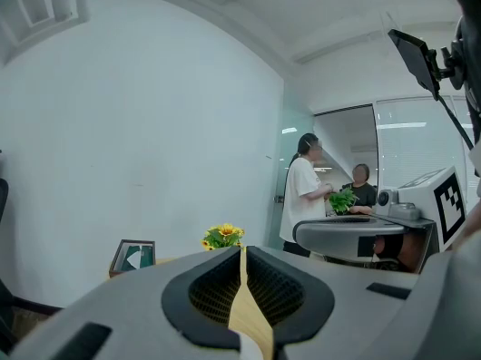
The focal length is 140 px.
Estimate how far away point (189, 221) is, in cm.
86.8
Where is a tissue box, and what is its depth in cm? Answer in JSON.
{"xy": [133, 255], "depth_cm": 32.8}
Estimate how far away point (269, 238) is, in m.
1.408
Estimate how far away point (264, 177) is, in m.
1.317
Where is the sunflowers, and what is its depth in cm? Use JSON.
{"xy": [223, 236], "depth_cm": 54.8}
